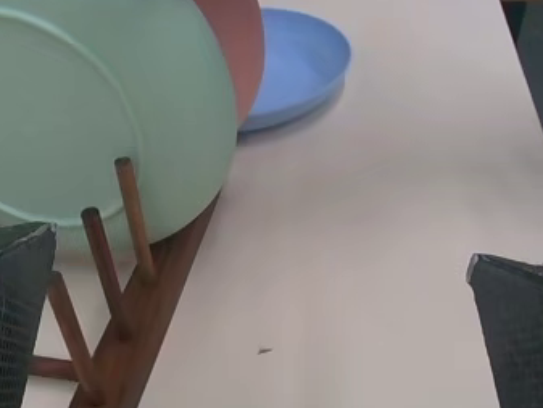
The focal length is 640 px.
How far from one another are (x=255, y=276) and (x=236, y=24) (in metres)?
0.125

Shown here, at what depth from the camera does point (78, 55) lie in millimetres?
236

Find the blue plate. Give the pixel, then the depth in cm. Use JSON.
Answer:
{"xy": [297, 65], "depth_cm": 50.6}

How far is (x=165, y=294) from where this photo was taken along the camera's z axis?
29.9 centimetres

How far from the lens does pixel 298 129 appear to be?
0.437 meters

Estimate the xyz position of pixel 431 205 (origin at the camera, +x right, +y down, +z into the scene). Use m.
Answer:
(0.090, 0.001, 0.369)

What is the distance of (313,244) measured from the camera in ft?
1.138

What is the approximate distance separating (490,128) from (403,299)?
169 mm

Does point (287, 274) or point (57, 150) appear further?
point (287, 274)

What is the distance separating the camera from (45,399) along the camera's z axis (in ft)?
0.891

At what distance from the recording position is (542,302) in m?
0.085

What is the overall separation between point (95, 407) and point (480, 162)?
271mm

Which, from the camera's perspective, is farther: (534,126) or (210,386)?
(534,126)

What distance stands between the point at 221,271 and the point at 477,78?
10.34 inches

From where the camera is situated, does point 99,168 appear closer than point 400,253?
Yes

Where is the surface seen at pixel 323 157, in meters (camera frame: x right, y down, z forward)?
(0.032, -0.030, 0.411)

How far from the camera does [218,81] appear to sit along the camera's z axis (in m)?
0.267

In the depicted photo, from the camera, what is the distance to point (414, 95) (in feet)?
1.521
